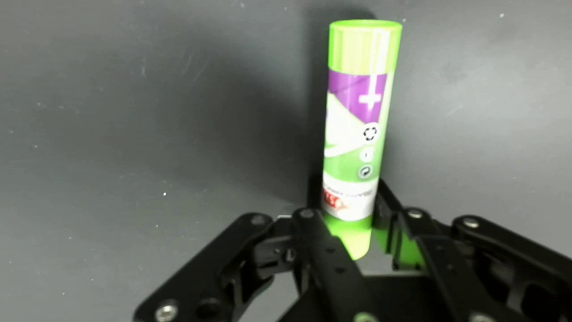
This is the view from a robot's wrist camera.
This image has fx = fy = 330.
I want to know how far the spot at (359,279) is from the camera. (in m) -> 0.084 meters
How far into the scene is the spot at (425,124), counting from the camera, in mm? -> 157 millimeters
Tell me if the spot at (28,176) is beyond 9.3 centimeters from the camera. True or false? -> True
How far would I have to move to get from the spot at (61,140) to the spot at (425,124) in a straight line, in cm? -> 17.2 centimeters
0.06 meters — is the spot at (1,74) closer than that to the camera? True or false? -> False
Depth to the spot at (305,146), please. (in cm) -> 16.0 centimeters
